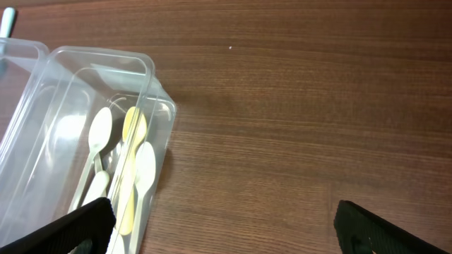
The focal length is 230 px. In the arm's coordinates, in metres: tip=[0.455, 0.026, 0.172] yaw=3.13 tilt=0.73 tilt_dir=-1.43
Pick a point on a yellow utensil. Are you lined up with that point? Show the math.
Yellow utensil: pixel (132, 122)
Spot straight below the gripper: (245, 201)
Error right in the picture: about -0.106 m
Error up in the picture: about 0.074 m
Picture right, in the arm's axes = (cos(yaw), sin(yaw)) = (cos(3.13), sin(3.13)) = (-1.000, 0.012)
Picture up, in the arm's axes = (-sin(yaw), cos(yaw)) = (-0.012, -1.000)
Move = error right * picture right + error up * picture up = -0.106 * (-1.000, 0.012) + 0.074 * (-0.012, -1.000) = (0.105, -0.075) m
Target = tip + move = (0.455, 0.026) + (0.105, -0.075) = (0.560, -0.049) m
Length of the move = sqrt(0.105^2 + (-0.075)^2) = 0.129 m
Lined up (within 0.02 m)? 0.129 >= 0.02, so no
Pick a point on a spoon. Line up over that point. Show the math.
Spoon: pixel (101, 125)
Spot straight below the gripper: (245, 201)
Error right in the picture: about -0.188 m
Error up in the picture: about 0.092 m
Picture right, in the arm's axes = (cos(yaw), sin(yaw)) = (cos(3.13), sin(3.13)) = (-1.000, 0.012)
Picture up, in the arm's axes = (-sin(yaw), cos(yaw)) = (-0.012, -1.000)
Move = error right * picture right + error up * picture up = -0.188 * (-1.000, 0.012) + 0.092 * (-0.012, -1.000) = (0.187, -0.094) m
Target = tip + move = (0.455, 0.026) + (0.187, -0.094) = (0.642, -0.068) m
Length of the move = sqrt(0.187^2 + (-0.094)^2) = 0.209 m
Lined up to begin with (within 0.02 m)? 0.209 >= 0.02, so no
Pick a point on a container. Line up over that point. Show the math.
Container: pixel (75, 80)
Spot straight below the gripper: (245, 201)
Error right in the picture: about -0.207 m
Error up in the picture: about 0.142 m
Picture right, in the arm's axes = (cos(yaw), sin(yaw)) = (cos(3.13), sin(3.13)) = (-1.000, 0.012)
Picture up, in the arm's axes = (-sin(yaw), cos(yaw)) = (-0.012, -1.000)
Move = error right * picture right + error up * picture up = -0.207 * (-1.000, 0.012) + 0.142 * (-0.012, -1.000) = (0.205, -0.144) m
Target = tip + move = (0.455, 0.026) + (0.205, -0.144) = (0.660, -0.118) m
Length of the move = sqrt(0.205^2 + (-0.144)^2) = 0.251 m
Lined up to begin with (within 0.02 m)? 0.251 >= 0.02, so no
